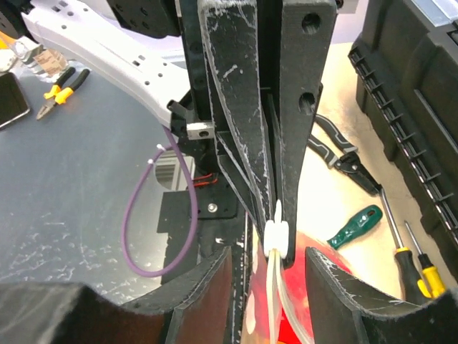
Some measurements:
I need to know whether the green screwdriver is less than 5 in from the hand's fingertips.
No
